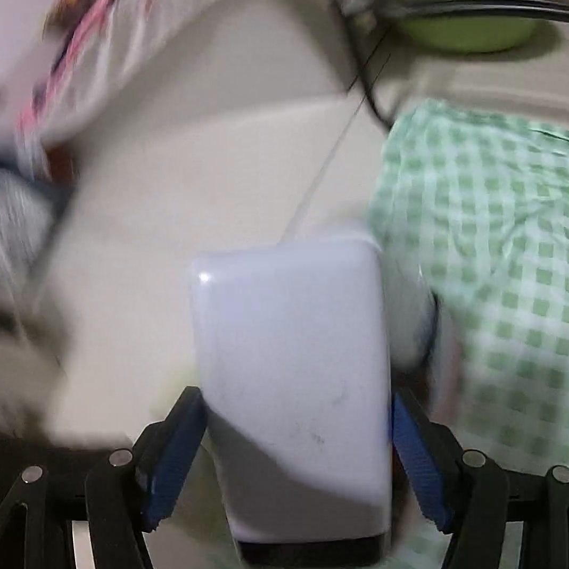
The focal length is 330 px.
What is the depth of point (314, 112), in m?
0.492
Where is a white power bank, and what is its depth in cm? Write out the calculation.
Position in the image: (297, 395)
Edges: (203, 398), (389, 380)
Apparent size = sqrt((389 - 203)^2 + (398 - 380)^2) = 187 px
Physical size ≈ 6.0 cm
Distance = focal length * physical size / apparent size = 330 * 6.0 / 187 = 10.6 cm
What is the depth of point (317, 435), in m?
0.099
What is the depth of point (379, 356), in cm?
9.7
